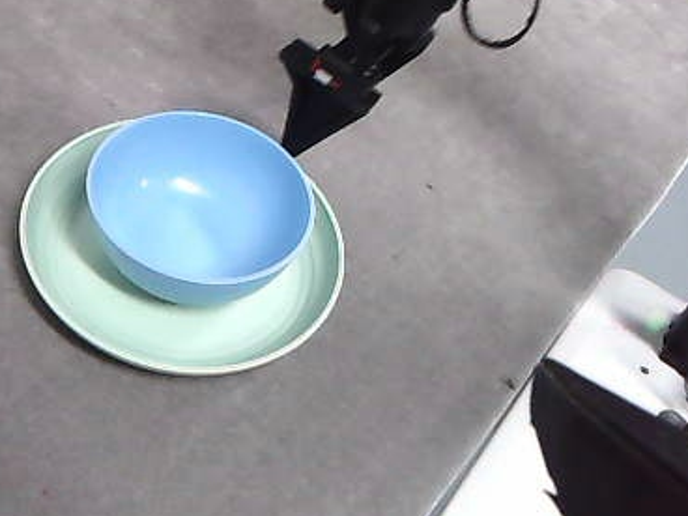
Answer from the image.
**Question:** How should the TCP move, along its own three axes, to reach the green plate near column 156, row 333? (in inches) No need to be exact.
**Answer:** left by 2, down by 7, forward by 13

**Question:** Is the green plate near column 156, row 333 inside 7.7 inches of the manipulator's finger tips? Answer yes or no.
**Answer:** no

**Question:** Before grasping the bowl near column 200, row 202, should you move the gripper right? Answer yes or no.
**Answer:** no

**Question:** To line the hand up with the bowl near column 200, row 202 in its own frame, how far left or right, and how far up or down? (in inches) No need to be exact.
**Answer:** left by 1, down by 5

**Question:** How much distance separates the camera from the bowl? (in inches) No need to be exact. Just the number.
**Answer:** 22

